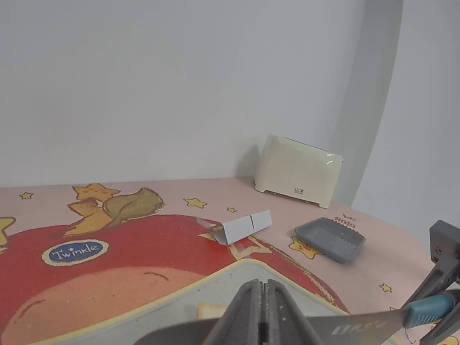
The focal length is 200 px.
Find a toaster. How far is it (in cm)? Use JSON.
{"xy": [294, 169], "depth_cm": 56.7}
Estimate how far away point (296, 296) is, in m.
0.197
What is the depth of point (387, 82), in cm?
122.7
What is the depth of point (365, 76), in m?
1.316
